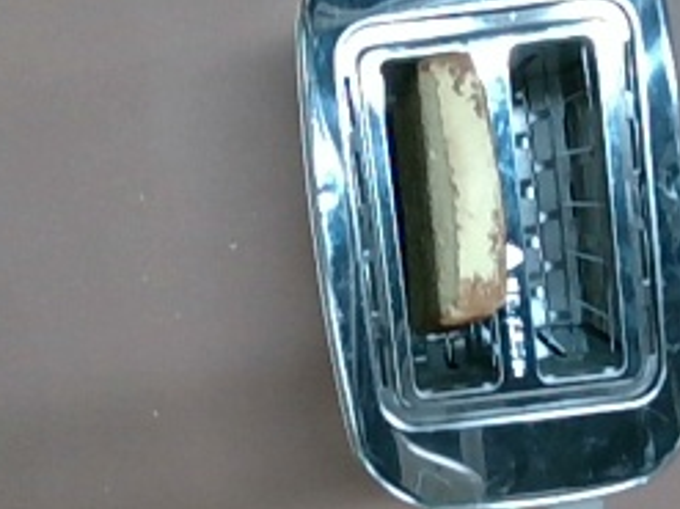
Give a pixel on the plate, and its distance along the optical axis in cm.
No plate in view, so I can't say.

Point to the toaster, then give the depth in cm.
653,207, 43.5 centimetres

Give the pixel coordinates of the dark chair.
I don't see the dark chair anywhere in the frame.

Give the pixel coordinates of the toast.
455,191

